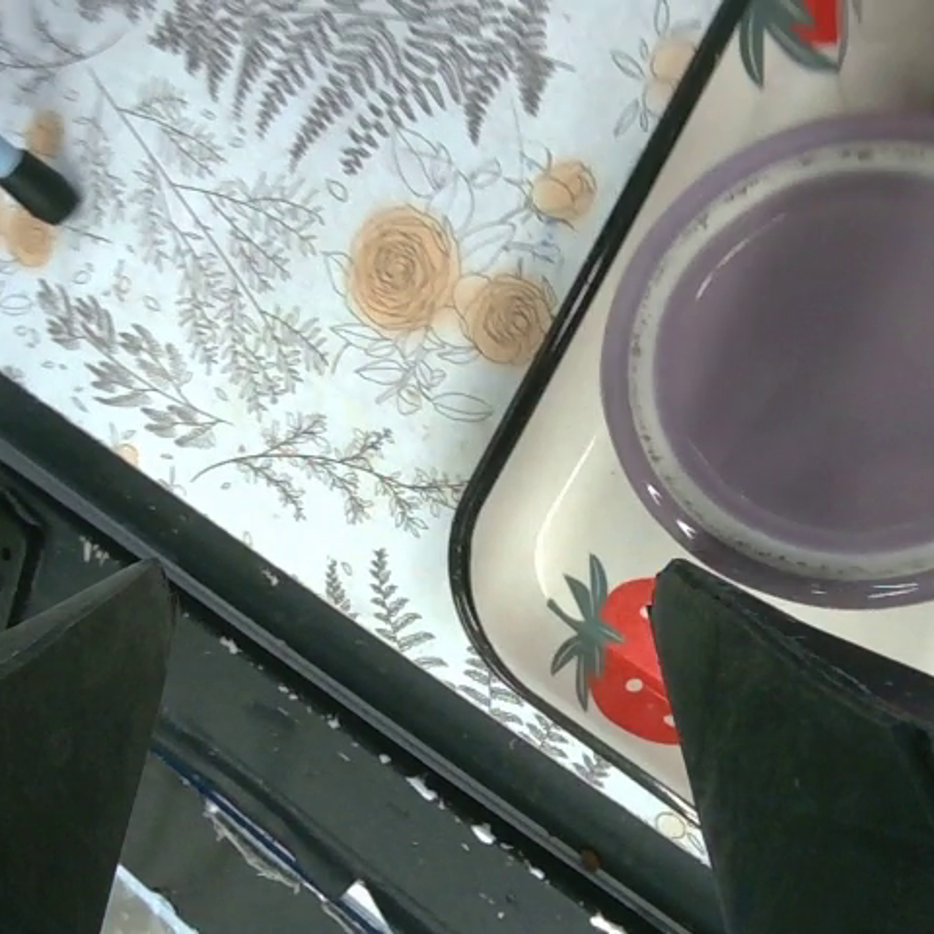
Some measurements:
1. From the camera's view, compared with the purple mug at x=878, y=351, is the tray at x=510, y=534 right or left?
a) left
b) right
a
2. Moving 2.7 centimeters along the pointing direction, do the gripper's fingertips overshoot the tray at x=510, y=534?
a) Yes
b) No
b
3. The purple mug at x=878, y=351 is the goal; which way does the tray at x=510, y=534 move relative to the camera: farther or closer?
a) farther
b) closer
b
4. Measured from the purple mug at x=878, y=351, is the tray at x=510, y=534 up or down in the camera frame?
a) down
b) up
a
